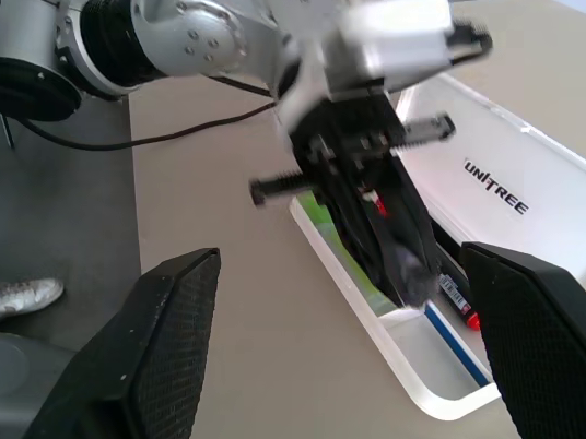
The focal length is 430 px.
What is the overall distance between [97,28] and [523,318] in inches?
11.80

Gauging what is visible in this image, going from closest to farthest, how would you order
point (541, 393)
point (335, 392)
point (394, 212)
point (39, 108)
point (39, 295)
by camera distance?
point (541, 393)
point (394, 212)
point (335, 392)
point (39, 108)
point (39, 295)

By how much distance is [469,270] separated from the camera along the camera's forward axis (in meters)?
0.099

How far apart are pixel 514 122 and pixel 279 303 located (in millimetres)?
187

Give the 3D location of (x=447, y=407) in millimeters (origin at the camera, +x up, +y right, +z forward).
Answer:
(-103, 85, 232)

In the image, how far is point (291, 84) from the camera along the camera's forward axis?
237 millimetres

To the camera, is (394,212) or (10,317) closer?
(394,212)

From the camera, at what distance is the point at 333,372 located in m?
0.262

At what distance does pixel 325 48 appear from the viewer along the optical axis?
18.6cm

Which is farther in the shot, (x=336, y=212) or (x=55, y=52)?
(x=55, y=52)

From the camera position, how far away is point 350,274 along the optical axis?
0.977 feet

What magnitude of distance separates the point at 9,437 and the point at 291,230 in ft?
0.888

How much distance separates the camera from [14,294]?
1.125 meters

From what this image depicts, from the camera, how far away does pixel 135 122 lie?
0.483 meters

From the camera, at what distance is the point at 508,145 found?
0.264m

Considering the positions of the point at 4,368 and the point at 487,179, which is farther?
the point at 4,368

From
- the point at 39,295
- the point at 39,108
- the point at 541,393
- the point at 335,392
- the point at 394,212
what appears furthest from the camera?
the point at 39,295

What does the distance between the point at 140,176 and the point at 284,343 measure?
0.228 meters

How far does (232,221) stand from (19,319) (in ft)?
3.523

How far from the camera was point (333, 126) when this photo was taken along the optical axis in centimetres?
19.9

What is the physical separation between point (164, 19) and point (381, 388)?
25.4 cm

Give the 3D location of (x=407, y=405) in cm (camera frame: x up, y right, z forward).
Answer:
(-10.7, 6.6, 24.6)

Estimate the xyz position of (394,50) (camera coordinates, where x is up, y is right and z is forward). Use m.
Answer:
(0.060, 0.036, 0.152)
